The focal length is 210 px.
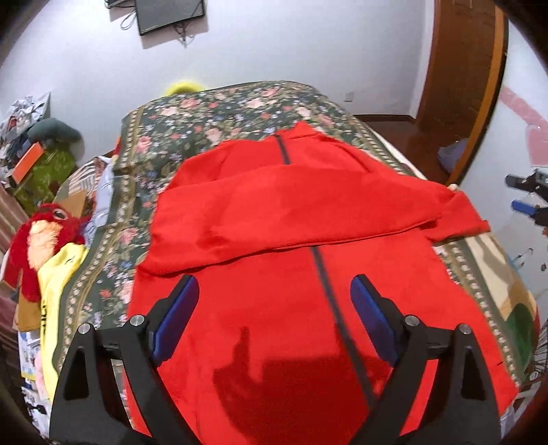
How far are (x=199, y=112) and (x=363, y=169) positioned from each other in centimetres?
46.1

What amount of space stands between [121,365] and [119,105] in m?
1.445

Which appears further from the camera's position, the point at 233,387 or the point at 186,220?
the point at 186,220

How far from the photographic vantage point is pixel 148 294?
0.833 ft

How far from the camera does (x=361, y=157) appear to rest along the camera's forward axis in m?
0.372

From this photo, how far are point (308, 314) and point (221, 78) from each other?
1.378m

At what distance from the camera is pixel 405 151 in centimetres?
133.5

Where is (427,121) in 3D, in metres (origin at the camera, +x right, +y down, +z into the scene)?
(1.505, -0.988, 1.466)

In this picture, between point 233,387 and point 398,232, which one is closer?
point 233,387

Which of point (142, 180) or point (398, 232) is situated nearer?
point (398, 232)

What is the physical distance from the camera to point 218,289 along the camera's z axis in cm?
24.5

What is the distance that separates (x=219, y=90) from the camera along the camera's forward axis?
0.598 meters

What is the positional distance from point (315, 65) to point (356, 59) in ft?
1.201

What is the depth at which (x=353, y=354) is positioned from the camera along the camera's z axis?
0.540 feet

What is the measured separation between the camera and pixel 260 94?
1.878 feet

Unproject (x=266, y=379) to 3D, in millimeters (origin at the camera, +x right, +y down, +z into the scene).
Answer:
(-7, 156, 165)

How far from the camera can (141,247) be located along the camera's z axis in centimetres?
34.5

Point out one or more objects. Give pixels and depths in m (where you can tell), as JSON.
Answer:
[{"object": "bed", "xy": [205, 112], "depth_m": 0.519}, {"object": "red jacket", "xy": [291, 239], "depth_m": 0.267}, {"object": "red plush toy", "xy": [40, 237]}]
